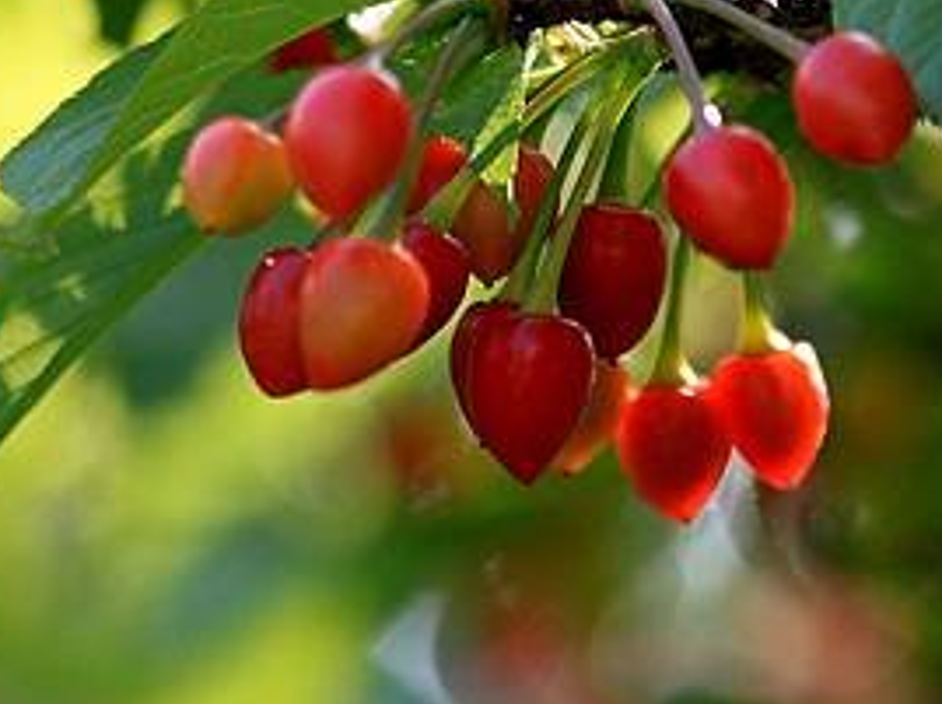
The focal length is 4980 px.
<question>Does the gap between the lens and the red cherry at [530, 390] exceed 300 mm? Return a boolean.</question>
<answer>True</answer>
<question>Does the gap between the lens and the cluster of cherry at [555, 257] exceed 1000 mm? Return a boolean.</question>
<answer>False</answer>
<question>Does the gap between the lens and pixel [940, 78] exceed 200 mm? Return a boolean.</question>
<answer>True</answer>
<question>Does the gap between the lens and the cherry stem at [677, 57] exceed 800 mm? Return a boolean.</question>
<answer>False</answer>
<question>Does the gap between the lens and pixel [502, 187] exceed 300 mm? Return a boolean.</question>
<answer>True</answer>
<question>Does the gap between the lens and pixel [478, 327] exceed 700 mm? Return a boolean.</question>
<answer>False</answer>
